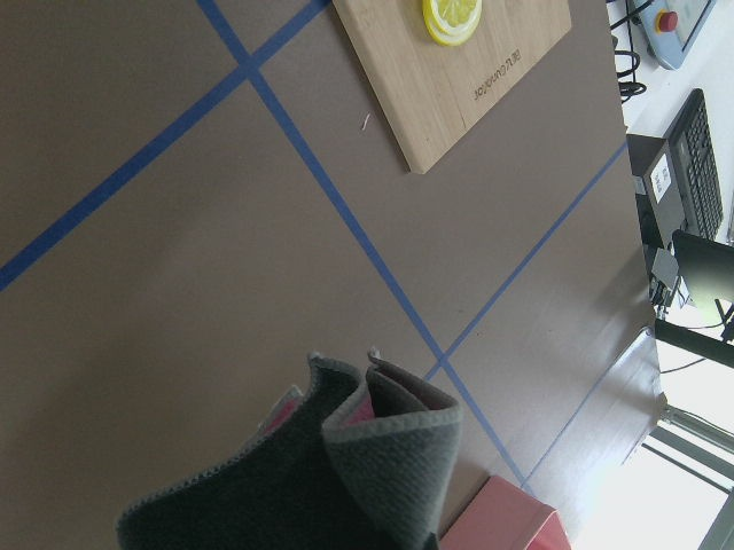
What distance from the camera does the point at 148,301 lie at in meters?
0.377

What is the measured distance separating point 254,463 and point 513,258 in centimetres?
57.2

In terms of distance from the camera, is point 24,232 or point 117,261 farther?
point 117,261

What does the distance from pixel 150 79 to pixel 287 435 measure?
0.288m

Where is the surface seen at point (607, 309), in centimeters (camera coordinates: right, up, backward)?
(38.7, -5.2, -86.1)

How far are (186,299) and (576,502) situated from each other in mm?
976

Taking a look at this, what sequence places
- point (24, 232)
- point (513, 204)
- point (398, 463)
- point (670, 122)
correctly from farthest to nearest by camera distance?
1. point (670, 122)
2. point (513, 204)
3. point (24, 232)
4. point (398, 463)

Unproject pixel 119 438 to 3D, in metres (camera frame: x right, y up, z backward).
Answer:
(-0.185, -0.120, -0.398)

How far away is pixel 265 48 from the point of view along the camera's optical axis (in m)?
0.369

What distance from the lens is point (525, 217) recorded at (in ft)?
2.075

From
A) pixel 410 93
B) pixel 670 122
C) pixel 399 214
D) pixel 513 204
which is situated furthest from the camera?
pixel 670 122

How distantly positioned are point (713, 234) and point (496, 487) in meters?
0.911

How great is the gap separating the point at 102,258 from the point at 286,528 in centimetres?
29.5

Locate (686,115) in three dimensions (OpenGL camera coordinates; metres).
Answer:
(0.597, 0.305, -0.995)

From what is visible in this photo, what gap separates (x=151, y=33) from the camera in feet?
1.057

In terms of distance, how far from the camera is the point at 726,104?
113.0cm

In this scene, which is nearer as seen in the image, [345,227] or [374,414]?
[374,414]

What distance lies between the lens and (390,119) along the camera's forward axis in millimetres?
450

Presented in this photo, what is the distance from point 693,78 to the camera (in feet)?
3.262

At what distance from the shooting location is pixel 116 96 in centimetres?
32.2

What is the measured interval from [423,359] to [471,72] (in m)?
0.302

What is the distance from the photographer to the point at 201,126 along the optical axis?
0.359 m

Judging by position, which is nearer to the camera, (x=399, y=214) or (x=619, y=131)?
(x=399, y=214)
